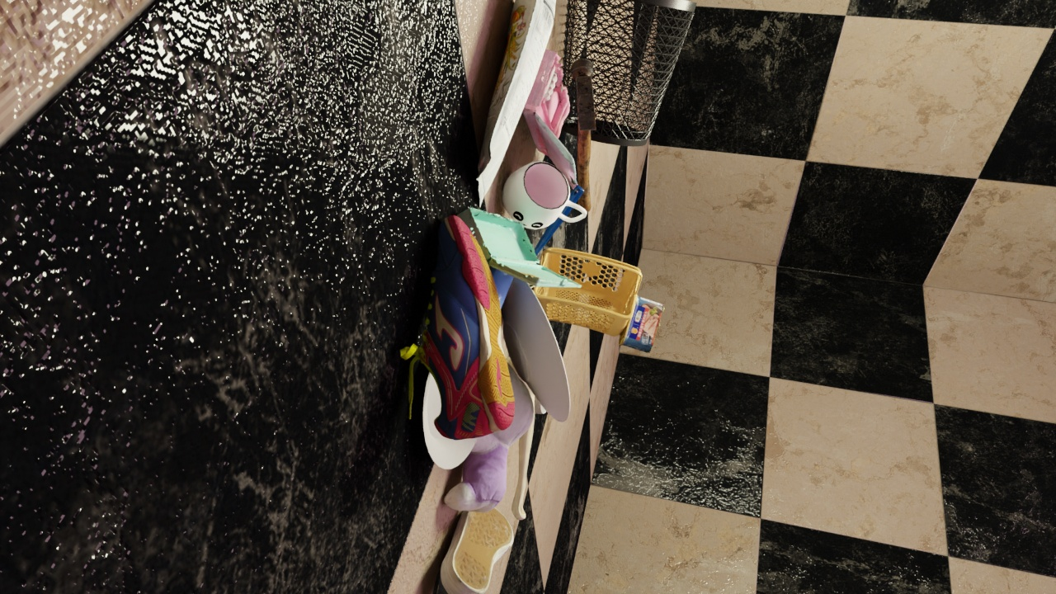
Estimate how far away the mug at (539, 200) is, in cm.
107.2
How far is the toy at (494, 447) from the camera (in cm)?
105.8
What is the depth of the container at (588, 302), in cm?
139.3
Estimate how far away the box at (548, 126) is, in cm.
111.5
